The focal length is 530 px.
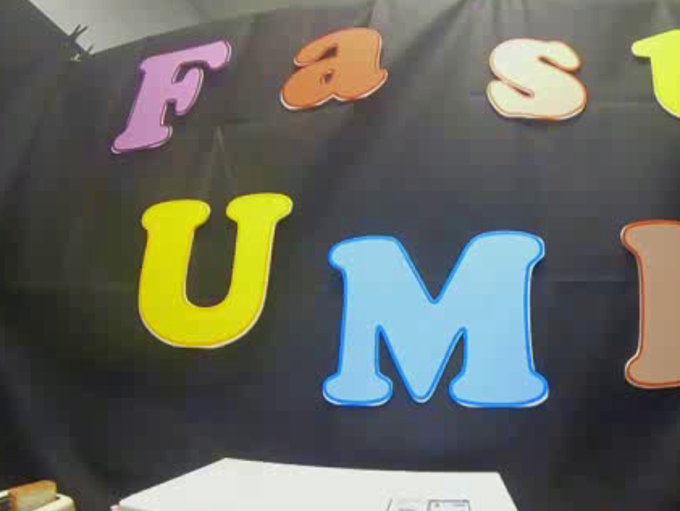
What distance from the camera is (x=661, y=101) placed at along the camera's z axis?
32.38 inches

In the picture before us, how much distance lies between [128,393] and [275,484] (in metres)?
0.462

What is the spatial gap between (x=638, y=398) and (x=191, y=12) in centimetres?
298.3

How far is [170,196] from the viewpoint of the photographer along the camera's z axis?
1.022 metres

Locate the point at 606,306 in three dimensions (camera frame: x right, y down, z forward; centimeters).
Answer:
(40.0, 8.2, 72.4)

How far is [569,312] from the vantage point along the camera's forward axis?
29.02 inches

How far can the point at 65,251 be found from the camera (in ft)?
3.398

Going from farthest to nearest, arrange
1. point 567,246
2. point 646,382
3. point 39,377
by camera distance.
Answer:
point 39,377, point 567,246, point 646,382

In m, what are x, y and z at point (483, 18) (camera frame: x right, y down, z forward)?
(0.265, -0.594, 1.007)

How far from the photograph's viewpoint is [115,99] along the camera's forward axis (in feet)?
3.883

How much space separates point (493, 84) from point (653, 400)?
70.5 cm

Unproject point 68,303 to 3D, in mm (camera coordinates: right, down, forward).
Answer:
(-567, 85, 987)

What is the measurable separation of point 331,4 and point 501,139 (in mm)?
619

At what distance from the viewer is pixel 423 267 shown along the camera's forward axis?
2.720ft

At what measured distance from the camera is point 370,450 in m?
0.759

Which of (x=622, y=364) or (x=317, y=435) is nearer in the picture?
(x=622, y=364)

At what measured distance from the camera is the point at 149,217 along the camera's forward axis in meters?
1.010

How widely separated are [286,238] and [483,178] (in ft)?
1.161

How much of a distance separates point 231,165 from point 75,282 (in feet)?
1.364

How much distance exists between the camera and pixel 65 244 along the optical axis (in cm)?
104.3

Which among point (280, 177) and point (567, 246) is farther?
point (280, 177)

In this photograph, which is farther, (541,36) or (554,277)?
(541,36)

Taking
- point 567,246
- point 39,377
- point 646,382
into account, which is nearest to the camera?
point 646,382
